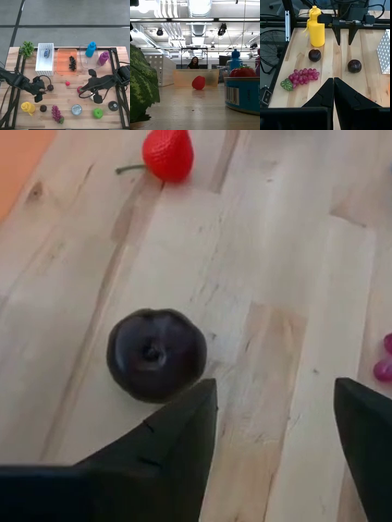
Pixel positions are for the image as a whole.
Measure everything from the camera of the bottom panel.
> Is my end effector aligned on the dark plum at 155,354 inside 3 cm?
Nope.
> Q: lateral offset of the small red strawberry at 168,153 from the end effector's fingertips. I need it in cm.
Left by 6.6 cm.
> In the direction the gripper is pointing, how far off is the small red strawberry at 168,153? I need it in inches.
7.0 in.
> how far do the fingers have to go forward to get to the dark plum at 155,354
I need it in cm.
7.4 cm.
